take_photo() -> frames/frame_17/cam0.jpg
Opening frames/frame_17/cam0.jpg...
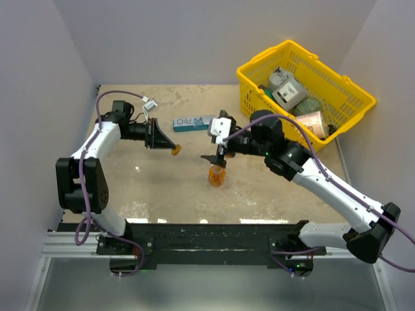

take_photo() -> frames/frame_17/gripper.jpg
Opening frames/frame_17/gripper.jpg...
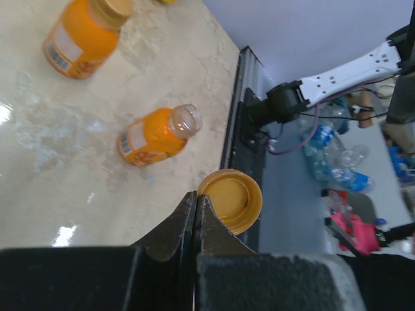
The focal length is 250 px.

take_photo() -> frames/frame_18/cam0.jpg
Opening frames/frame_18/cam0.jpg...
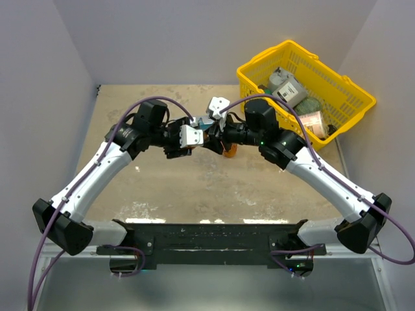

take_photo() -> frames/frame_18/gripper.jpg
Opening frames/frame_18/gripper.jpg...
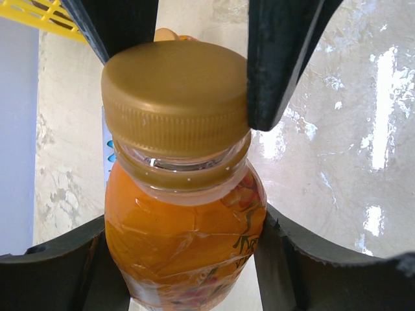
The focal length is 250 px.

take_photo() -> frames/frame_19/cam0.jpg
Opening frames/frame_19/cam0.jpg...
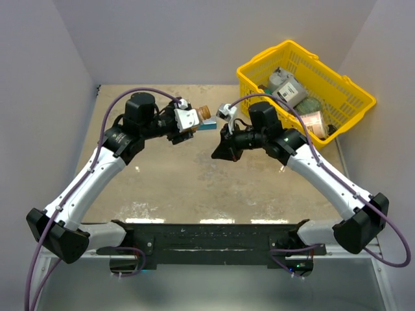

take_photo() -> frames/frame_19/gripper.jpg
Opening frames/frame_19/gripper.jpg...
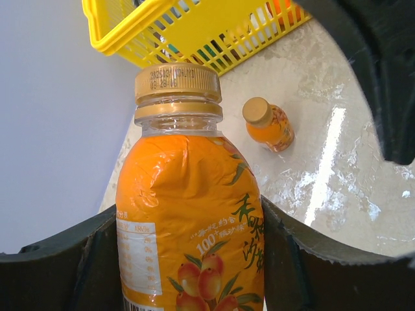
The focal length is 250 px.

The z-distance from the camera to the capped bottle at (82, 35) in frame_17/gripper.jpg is 26.7 centimeters.
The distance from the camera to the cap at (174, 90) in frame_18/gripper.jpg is 5.5 centimeters.
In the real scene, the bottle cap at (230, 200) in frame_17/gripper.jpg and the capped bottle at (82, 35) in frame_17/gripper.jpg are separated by 24.4 centimeters, point to point.
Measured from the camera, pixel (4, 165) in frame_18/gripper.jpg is 50.5 centimeters away.
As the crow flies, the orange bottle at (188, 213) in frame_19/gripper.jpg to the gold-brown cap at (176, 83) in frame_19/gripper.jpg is 5.0 centimeters.
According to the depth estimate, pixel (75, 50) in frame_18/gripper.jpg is 50.2 centimeters from the camera.
